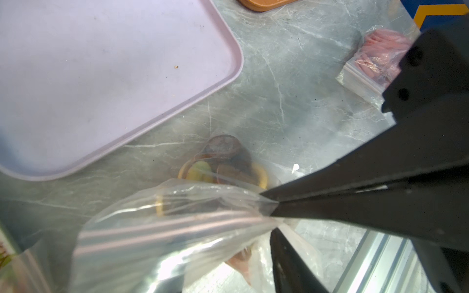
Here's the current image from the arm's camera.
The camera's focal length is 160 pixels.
Q: Left or right: where is the ziploc bag located at x=368, y=72 relative to the jaws?
[A] left
[B] right
A: [B]
Q: In this image, is the lilac tray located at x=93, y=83 less than 100 mm from the tips of the fingers?
[A] Yes
[B] No
A: [B]
Q: For the tool to point directly at the ziploc bag located at x=368, y=72, does it move up or down in the camera picture?
[A] up
[B] down
A: [A]
